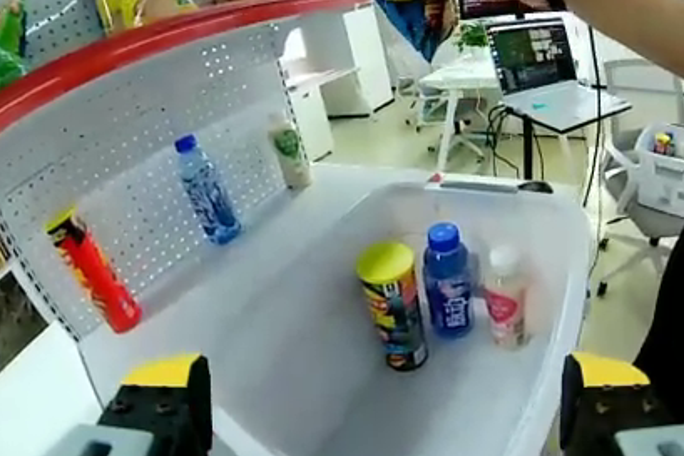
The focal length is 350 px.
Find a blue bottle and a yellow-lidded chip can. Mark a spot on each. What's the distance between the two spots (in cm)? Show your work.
Blue bottle: pixel (447, 279), depth: about 44.6 cm
Yellow-lidded chip can: pixel (392, 304), depth: about 40.7 cm
Offset across the image: about 7.6 cm
Depth offset = 44.6 - 40.7 = 3.9 cm
Straight-line distance = sqrt(offset across the image^2 + depth offset^2) = sqrt(7.6^2 + 3.9^2) = 8.5 cm
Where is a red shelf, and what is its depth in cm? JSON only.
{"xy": [139, 45], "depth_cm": 27.2}
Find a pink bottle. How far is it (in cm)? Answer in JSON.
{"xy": [504, 294], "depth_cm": 41.7}
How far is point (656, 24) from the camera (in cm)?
24.7
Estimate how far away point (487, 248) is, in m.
0.479
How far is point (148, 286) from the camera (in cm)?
52.5
